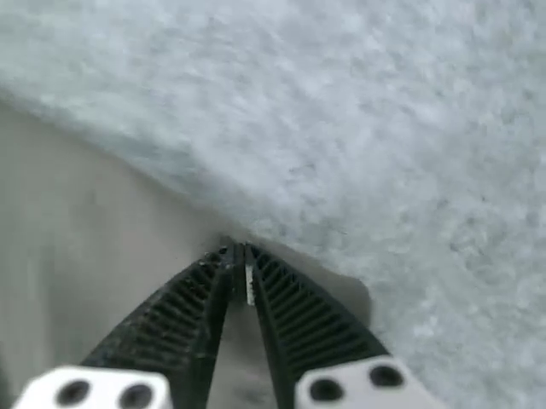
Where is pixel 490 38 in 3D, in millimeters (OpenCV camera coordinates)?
(76, -55, 133)

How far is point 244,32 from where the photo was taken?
0.131m

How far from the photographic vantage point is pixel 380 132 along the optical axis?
0.456ft

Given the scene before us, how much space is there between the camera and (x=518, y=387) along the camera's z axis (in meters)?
0.164

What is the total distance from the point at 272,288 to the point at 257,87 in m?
0.069

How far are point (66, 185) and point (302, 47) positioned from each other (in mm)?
96

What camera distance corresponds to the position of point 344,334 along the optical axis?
0.089 m

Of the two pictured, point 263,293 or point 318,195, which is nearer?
point 263,293

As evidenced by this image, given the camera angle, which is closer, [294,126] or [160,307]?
[160,307]

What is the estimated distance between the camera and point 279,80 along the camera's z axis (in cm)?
13.5

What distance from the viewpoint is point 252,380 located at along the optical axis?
0.497ft

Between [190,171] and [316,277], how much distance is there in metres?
0.063

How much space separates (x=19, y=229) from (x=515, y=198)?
0.184 metres

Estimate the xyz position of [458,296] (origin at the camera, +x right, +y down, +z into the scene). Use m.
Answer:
(0.075, 0.038, 0.154)

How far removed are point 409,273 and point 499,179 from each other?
48 mm

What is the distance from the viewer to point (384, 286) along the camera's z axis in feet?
0.500

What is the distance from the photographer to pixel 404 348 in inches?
6.24

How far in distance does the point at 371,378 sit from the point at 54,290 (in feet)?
0.399

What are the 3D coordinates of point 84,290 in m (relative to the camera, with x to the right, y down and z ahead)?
(-0.068, 0.034, 0.145)

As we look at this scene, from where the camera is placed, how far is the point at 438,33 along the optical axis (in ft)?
0.434

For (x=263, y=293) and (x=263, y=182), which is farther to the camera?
(x=263, y=182)
